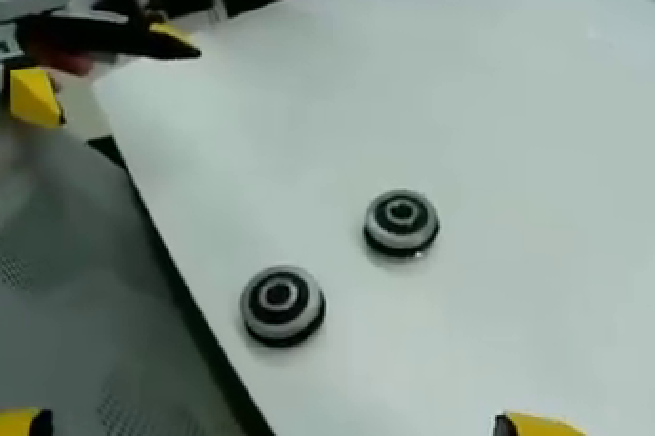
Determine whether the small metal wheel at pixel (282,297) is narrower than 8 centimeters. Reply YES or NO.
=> YES
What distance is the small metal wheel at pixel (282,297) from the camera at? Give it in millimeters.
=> It's roughly 202 millimeters from the lens.
